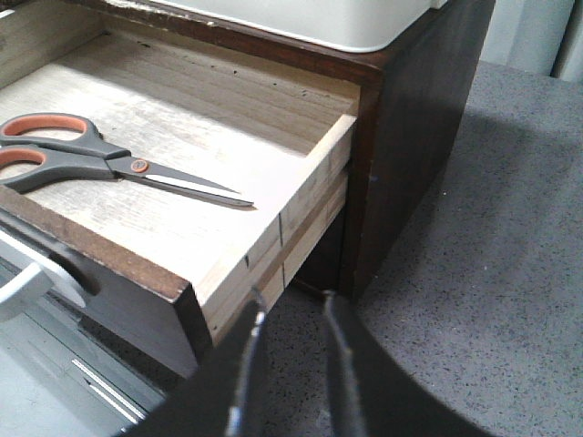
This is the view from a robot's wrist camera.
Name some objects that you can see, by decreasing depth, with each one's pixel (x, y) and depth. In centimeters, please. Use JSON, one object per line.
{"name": "gray and orange scissors", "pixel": [87, 156], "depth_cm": 29.3}
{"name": "dark brown wooden drawer", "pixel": [168, 274], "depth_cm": 15.3}

